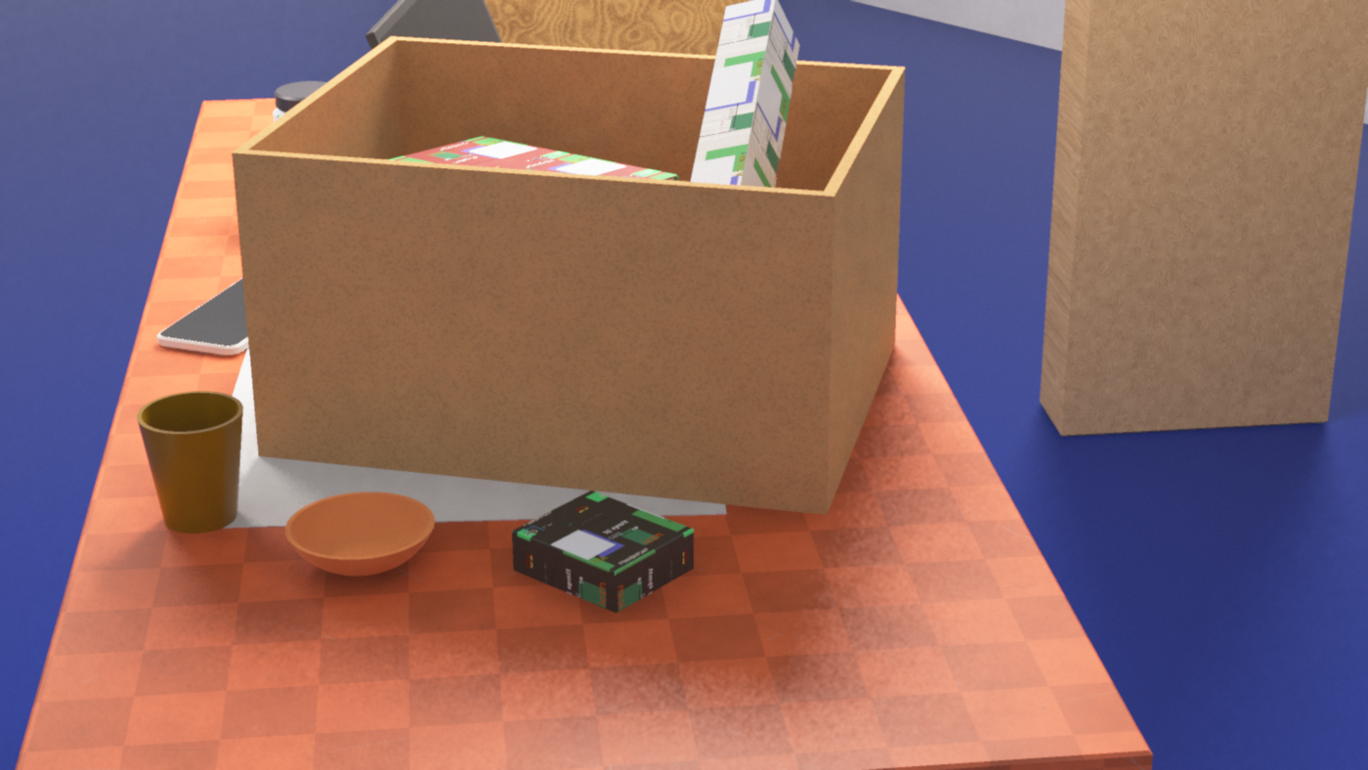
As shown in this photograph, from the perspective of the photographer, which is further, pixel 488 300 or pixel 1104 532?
pixel 1104 532

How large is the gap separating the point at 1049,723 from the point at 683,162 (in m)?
0.627

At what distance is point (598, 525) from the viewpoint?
55.65 inches

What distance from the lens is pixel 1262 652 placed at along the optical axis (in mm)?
2801

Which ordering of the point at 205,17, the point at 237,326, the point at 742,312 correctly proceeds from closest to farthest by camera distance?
the point at 742,312, the point at 237,326, the point at 205,17

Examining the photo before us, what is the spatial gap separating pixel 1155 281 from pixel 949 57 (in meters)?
2.115

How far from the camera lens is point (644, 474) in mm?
1508

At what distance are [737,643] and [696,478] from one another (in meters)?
0.188

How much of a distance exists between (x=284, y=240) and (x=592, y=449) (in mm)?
246

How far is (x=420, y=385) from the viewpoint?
4.990ft

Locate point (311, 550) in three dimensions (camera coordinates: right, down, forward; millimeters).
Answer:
(-235, 104, 1429)

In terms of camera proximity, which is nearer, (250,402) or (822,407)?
(822,407)

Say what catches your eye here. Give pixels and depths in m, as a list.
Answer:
- cup (194, 457): 1.438 m

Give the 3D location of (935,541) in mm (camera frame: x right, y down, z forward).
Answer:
(161, 101, 1454)

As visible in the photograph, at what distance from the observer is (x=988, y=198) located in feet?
14.371

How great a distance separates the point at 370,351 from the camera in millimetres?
1520

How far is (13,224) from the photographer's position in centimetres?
427.0

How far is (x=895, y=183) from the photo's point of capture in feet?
5.487
